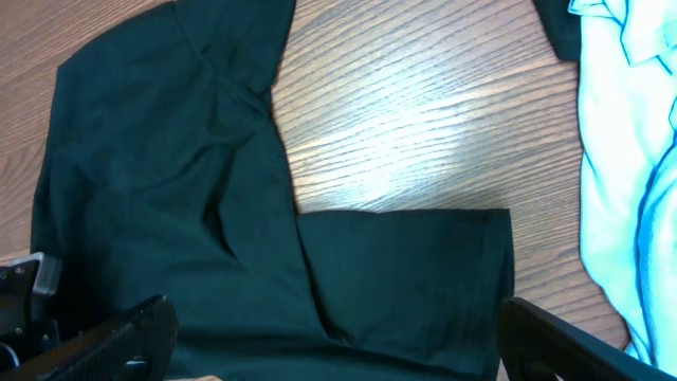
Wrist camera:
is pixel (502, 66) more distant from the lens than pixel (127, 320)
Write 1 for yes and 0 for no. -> 1
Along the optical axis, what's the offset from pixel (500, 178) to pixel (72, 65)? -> Around 8.6 cm.
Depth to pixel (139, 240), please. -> Around 40.0 cm.
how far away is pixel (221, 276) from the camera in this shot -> Around 37.6 cm.
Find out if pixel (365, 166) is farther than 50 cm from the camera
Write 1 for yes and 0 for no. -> 0
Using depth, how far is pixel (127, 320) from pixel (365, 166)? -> Around 28.0 cm.
